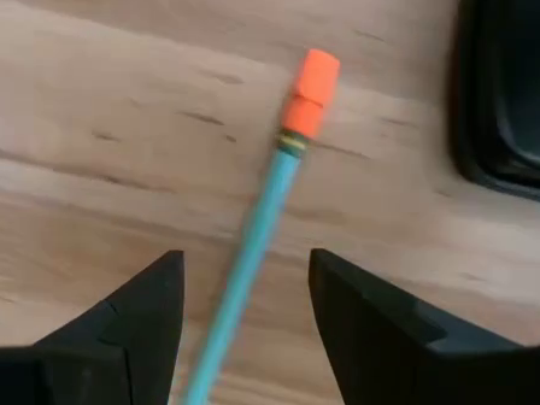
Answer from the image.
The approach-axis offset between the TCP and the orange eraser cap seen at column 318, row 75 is 0.029 meters.
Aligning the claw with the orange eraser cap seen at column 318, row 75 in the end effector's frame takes 0.021 meters to the right and 0.049 meters up.
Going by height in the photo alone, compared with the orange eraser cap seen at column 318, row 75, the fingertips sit lower.
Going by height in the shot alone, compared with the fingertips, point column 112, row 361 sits lower.
